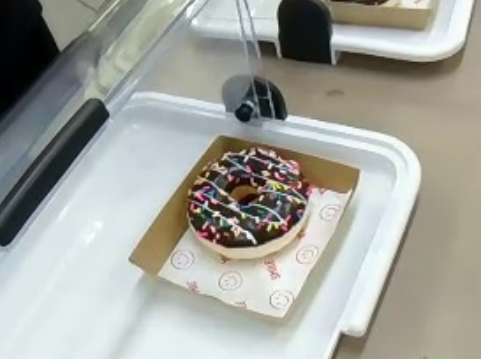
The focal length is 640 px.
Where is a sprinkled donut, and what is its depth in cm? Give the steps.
Position in the image: (247, 201)
Opposite edges: (189, 203), (307, 203)
Apparent size = 307 - 189 = 118 px
True size: about 8.9 cm
Distance = focal length * true size / apparent size = 640 * 8.9 / 118 = 48.3 cm
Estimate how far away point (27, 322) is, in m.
0.48
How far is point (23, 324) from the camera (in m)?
0.48
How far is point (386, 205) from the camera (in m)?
0.47
